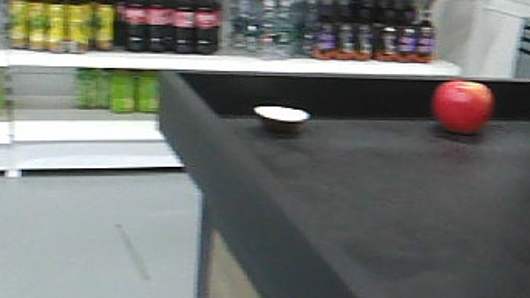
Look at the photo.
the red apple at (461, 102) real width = 0.1 meters.
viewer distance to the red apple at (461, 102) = 1.3 meters.
